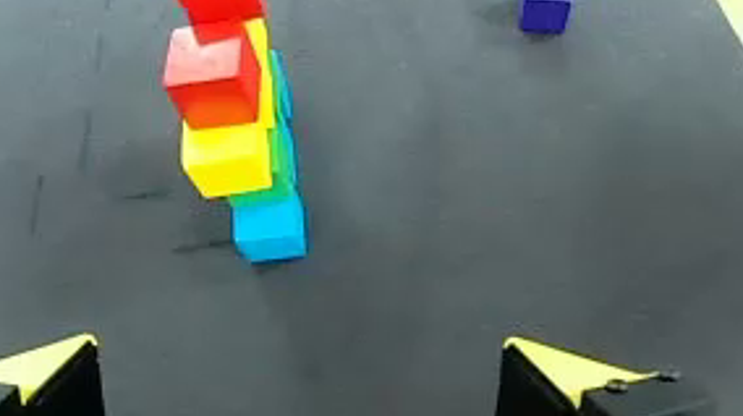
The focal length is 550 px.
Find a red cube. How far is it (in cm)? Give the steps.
Location: (210, 79)
Edges: (207, 27), (216, 126)
Apparent size = sqrt((216 - 207)^2 + (126 - 27)^2) = 99 px
Actual size ≈ 3.9 cm
Distance = focal length * actual size / apparent size = 550 * 3.9 / 99 = 21.7 cm
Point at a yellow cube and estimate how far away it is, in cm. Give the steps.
Location: (228, 160)
Edges: (181, 161), (270, 158)
Apparent size = sqrt((270 - 181)^2 + (161 - 158)^2) = 89 px
Actual size ≈ 3.5 cm
Distance = focal length * actual size / apparent size = 550 * 3.5 / 89 = 21.6 cm
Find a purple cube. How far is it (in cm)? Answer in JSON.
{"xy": [548, 1], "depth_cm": 30.4}
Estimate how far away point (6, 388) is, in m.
0.07
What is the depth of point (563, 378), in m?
0.08
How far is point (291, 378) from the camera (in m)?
0.25
